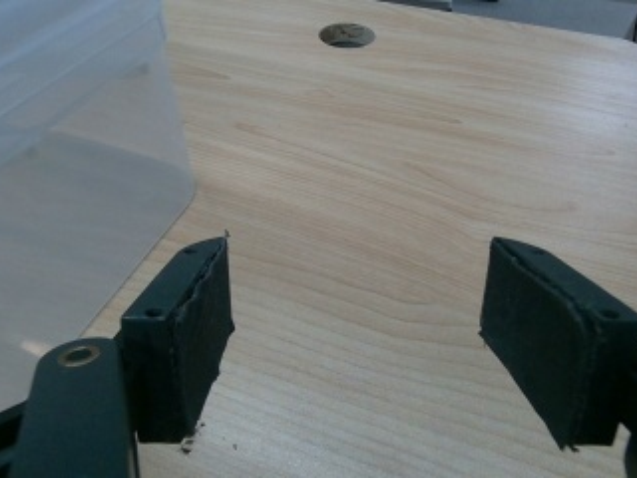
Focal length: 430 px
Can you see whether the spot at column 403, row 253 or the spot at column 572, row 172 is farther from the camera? the spot at column 572, row 172
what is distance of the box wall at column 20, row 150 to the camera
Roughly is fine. about 14 centimetres
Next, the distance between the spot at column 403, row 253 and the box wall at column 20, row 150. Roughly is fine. about 16 centimetres
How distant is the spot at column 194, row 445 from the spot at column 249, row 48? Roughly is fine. about 31 centimetres
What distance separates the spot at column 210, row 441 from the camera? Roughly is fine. about 16 centimetres
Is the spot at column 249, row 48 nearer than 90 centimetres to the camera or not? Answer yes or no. yes
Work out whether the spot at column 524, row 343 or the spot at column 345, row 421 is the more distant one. the spot at column 345, row 421
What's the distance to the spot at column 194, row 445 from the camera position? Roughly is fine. about 16 centimetres
